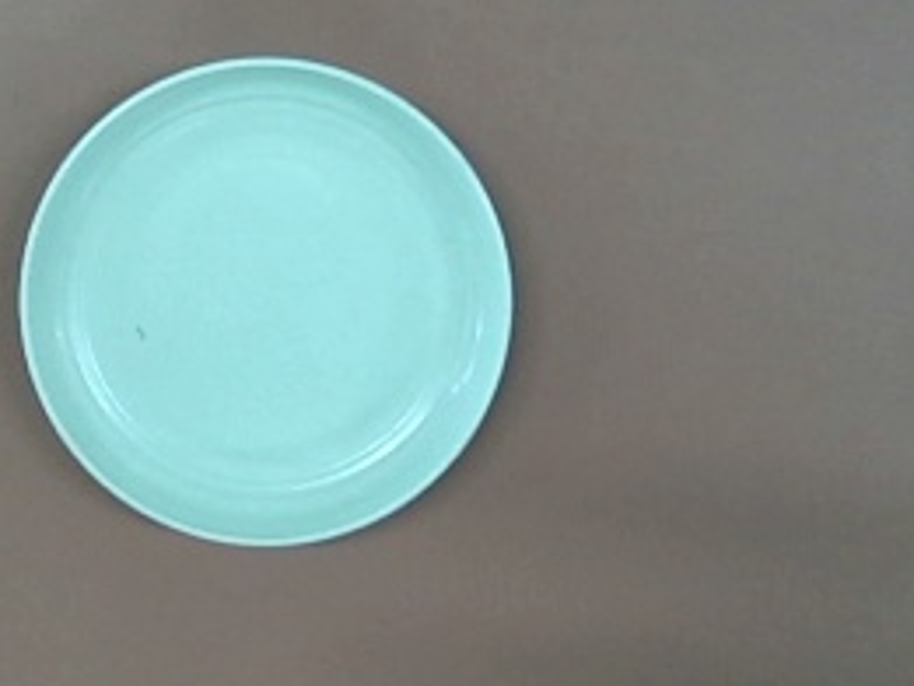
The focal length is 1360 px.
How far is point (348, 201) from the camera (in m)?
0.559
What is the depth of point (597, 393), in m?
0.580
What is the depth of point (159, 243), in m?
0.564
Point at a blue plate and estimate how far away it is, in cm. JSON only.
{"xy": [267, 281], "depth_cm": 56.8}
